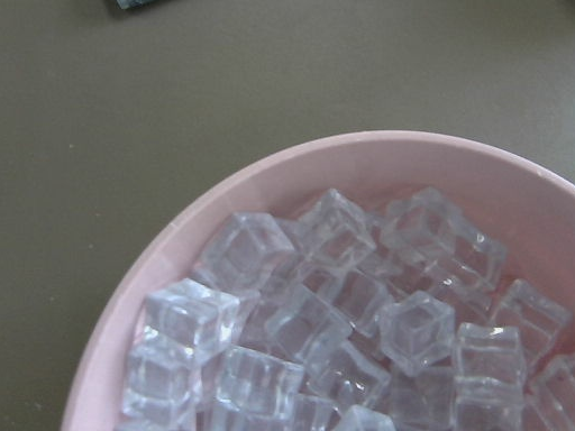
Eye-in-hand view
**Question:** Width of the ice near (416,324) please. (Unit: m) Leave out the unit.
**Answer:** 0.031

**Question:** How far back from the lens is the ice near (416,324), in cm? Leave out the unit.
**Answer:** 19.6

